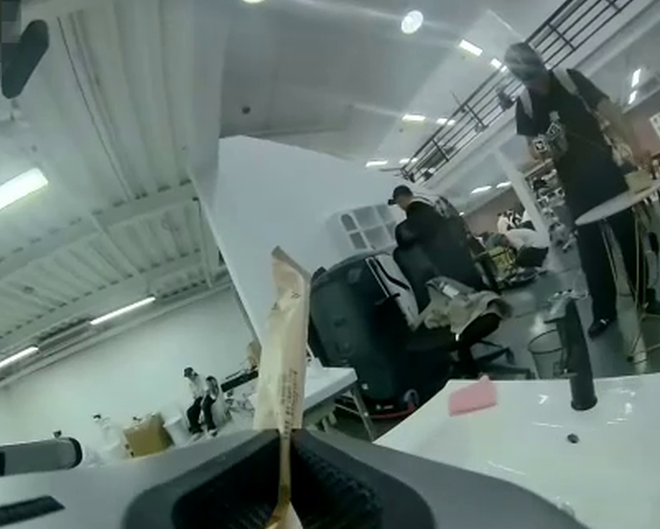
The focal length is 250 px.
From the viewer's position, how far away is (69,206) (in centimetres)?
163.6

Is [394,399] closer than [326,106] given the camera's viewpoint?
Yes

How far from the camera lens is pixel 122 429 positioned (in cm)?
324.8

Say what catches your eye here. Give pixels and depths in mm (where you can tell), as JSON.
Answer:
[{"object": "white sink counter", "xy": [637, 432]}, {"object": "black tap", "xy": [570, 358]}, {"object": "pink sponge", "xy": [476, 397], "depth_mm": 497}]

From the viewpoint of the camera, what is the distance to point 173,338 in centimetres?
445.8

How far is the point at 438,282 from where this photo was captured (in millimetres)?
1580

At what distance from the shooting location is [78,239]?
1.778m

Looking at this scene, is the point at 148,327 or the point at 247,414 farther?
the point at 148,327

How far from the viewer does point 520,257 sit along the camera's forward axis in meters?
3.381

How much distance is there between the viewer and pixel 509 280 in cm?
359.9

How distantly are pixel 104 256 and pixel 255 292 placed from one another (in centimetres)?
251.9

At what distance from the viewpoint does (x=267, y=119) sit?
6.021m

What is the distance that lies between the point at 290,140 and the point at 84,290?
610.7 centimetres

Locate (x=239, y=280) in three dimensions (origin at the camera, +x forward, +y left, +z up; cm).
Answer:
(183.7, 69.5, -11.6)

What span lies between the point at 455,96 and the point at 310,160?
474.9 cm

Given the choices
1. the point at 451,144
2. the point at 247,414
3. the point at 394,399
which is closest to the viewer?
the point at 394,399

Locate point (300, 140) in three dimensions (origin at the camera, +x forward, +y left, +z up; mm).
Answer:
(6934, 765, 3557)

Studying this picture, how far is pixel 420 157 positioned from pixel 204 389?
27.435 ft
